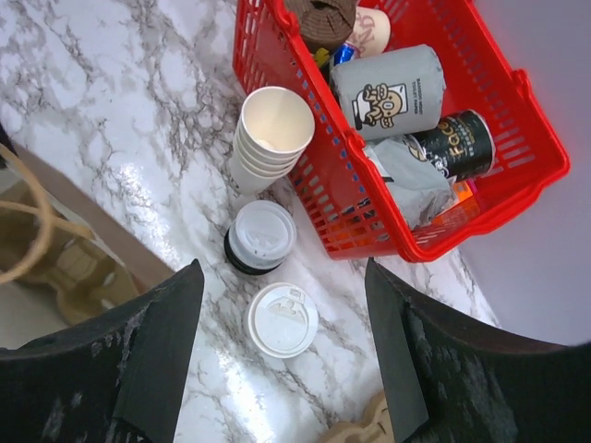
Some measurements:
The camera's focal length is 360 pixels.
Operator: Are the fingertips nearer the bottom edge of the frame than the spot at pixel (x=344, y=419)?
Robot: No.
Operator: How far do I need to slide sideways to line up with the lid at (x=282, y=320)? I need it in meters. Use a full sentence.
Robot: I need to move sideways to line up with the lid at (x=282, y=320), and the move is 0.012 meters left.
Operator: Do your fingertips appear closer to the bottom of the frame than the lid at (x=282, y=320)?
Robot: No.
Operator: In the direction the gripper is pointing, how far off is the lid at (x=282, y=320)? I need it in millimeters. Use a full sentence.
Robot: Depth-wise, along the approach, the lid at (x=282, y=320) lies in front of the fingers by 107 millimeters.
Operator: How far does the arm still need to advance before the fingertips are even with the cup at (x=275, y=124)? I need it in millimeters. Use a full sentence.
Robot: The cup at (x=275, y=124) lies ahead of the gripper tips, along the gripper axis, by 290 millimeters.
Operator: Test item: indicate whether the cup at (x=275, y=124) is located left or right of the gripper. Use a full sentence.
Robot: With the gripper as reference, the cup at (x=275, y=124) sits to the left.
